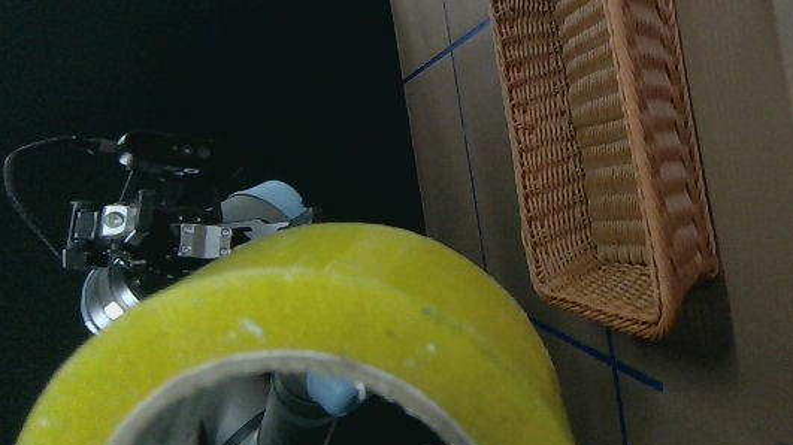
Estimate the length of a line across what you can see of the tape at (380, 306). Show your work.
Real span ~ 8.0 cm
Edges: (73, 356), (547, 356)
Span in the image = 547 - 73 = 474 px
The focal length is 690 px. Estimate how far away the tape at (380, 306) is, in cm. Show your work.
Distance from the camera = focal length * real span / span in the image = 690 * 8.0 / 474 = 11.6 cm
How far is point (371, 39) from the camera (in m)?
1.497
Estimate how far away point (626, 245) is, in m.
0.617
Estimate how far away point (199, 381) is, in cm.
10.6
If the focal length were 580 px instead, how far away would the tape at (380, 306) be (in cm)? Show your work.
Distance from the camera = focal length * real span / span in the image = 580 * 8.0 / 474 = 9.8 cm
